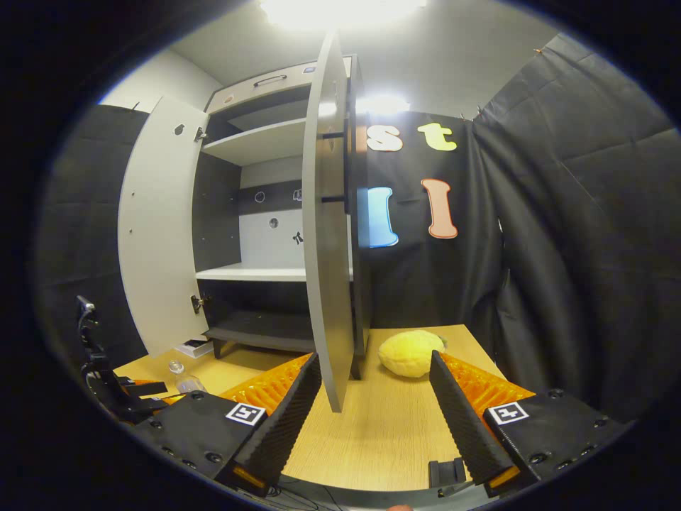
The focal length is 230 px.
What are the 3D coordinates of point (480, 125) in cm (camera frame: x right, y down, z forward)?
(78.6, -89.5, 94.1)

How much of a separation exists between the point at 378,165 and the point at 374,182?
0.107 meters

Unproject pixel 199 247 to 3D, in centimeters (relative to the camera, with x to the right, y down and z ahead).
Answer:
(-47.5, -3.3, 65.3)

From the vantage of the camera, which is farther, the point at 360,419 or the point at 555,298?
the point at 555,298

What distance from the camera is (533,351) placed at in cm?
55.8

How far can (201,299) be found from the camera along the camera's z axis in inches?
24.37

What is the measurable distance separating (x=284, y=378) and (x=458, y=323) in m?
1.032

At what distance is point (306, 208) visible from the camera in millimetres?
251

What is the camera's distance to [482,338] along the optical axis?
88.1cm

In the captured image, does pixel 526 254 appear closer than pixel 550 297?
No

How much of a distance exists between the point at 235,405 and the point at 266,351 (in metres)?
0.781

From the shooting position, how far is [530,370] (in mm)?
527

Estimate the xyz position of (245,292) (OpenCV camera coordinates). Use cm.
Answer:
(-39.1, 16.3, 85.1)

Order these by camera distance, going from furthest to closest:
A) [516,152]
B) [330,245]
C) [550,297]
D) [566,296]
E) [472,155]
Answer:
[472,155]
[516,152]
[550,297]
[566,296]
[330,245]

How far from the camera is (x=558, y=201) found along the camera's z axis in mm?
470

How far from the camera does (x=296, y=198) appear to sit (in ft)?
2.800

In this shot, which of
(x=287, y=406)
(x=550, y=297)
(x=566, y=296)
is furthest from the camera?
(x=550, y=297)

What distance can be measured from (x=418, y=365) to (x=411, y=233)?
0.594 m

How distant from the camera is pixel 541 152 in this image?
504mm

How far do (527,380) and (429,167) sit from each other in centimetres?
118.6

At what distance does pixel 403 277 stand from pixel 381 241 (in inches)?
7.70

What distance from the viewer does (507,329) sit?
28.90 inches

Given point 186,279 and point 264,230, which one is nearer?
point 186,279
